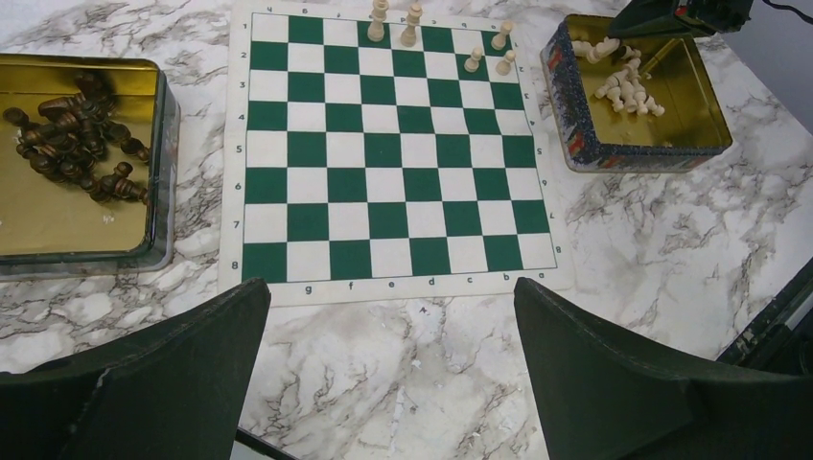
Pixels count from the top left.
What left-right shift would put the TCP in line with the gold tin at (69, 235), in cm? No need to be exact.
27 cm left
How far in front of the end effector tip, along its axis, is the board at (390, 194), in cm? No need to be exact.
21 cm
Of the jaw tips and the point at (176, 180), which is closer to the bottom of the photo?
the jaw tips
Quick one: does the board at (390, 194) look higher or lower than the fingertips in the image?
higher
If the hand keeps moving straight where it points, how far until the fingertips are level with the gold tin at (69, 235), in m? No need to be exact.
0.14 m
